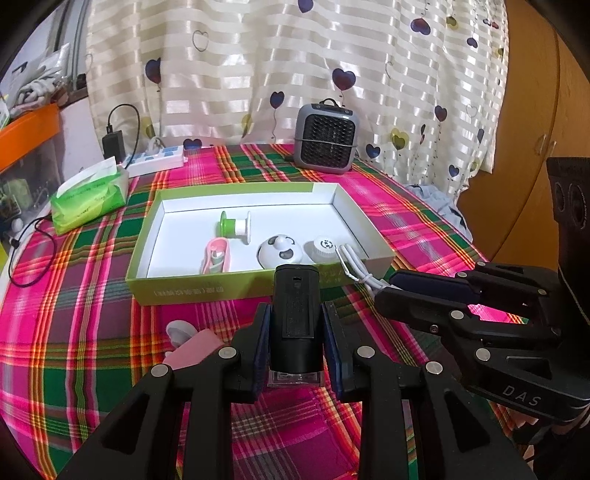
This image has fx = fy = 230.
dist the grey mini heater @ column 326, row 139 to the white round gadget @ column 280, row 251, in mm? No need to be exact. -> 274
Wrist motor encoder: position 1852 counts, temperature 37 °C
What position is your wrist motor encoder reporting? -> The wrist motor encoder reports a position of 1852 counts.
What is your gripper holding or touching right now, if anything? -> Nothing that I can see.
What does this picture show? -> It shows black robot arms or grippers over a table with a bright plaid cloth, where a shallow green-edged box holds a few small items.
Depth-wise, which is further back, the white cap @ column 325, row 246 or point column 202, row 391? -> white cap @ column 325, row 246
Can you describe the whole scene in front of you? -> A table covered in a colourful plaid cloth stands in front of a pale curtain with heart-shaped balloon designs, with wooden cupboard doors to the right. A shallow box with a white inside sits on the table holding small items, with a grey portable device behind it and a green packet of tissues to the left. Black robot parts reach in from the bottom and the right.
